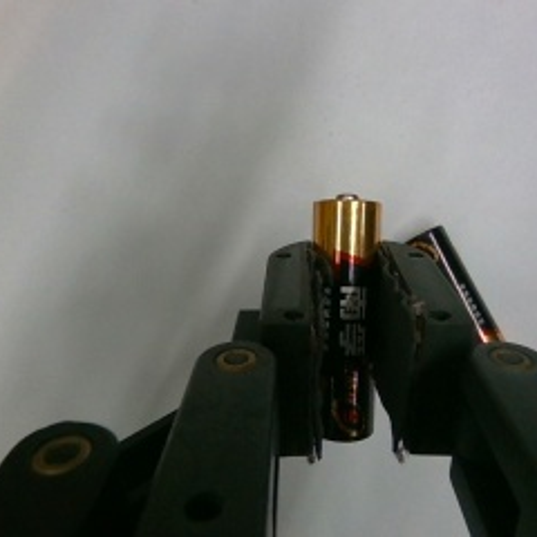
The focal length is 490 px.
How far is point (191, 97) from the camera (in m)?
0.165
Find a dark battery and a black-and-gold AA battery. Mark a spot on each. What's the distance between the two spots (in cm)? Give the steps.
Dark battery: at (432, 240), depth ≈ 14.3 cm
Black-and-gold AA battery: at (347, 218), depth ≈ 8.4 cm
Difference in the image plane ≈ 3.1 cm
Depth difference = 14.3 - 8.4 = 5.9 cm
Straight-line distance = √(difference in the image plane² + depth difference²) = √(3.1² + 5.9²) = 6.7 cm
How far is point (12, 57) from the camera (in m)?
0.169
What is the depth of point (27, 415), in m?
0.158
